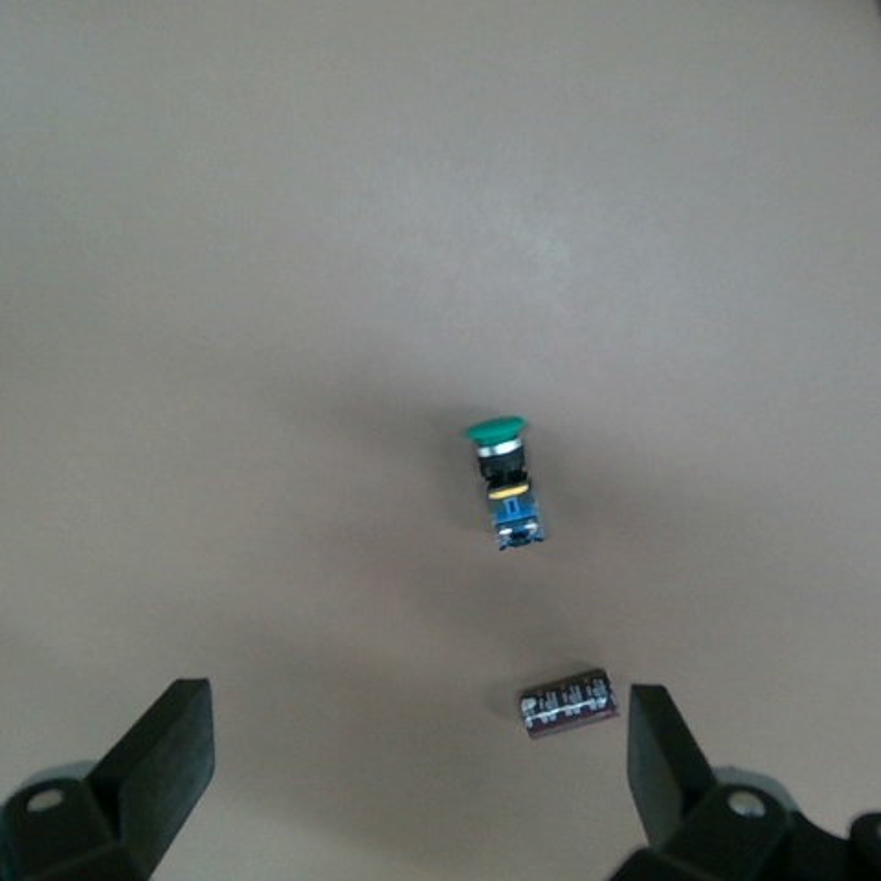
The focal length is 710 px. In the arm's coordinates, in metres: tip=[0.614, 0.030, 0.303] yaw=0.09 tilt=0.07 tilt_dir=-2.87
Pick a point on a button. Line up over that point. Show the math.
Button: at (507, 481)
Spot straight below the gripper: (484, 480)
Gap right in the picture ~ 0.015 m
Gap up in the picture ~ 0.000 m
Picture right, in the arm's axes = (cos(yaw), sin(yaw)) = (cos(0.09), sin(0.09)) = (0.996, 0.090)
Picture up, in the arm's axes = (-sin(yaw), cos(yaw)) = (-0.090, 0.996)
Move = gap right * picture right + gap up * picture up = 0.015 * (0.996, 0.090) + 0.000 * (-0.090, 0.996) = (0.015, 0.001) m
Target = tip + move = (0.614, 0.030) + (0.015, 0.001) = (0.629, 0.031) m
Length of the move = sqrt(0.015**2 + 0.001**2) = 0.015 m
Lined up before moving (within 0.02 m)? 0.015 < 0.02, so yes
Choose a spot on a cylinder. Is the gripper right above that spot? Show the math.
Cylinder: at (568, 705)
Spot straight below the gripper: (484, 480)
Gap right in the picture ~ 0.054 m
Gap up in the picture ~ -0.152 m
Picture right, in the arm's axes = (cos(yaw), sin(yaw)) = (cos(0.09), sin(0.09)) = (0.996, 0.090)
Picture up, in the arm's axes = (-sin(yaw), cos(yaw)) = (-0.090, 0.996)
Move = gap right * picture right + gap up * picture up = 0.054 * (0.996, 0.090) + (-0.152) * (-0.090, 0.996) = (0.067, -0.147) m
Target = tip + move = (0.614, 0.030) + (0.067, -0.147) = (0.681, -0.117) m
Length of the move = sqrt(0.067**2 + (-0.147)**2) = 0.162 m
Lined up (within 0.02 m)? 0.162 >= 0.02, so no
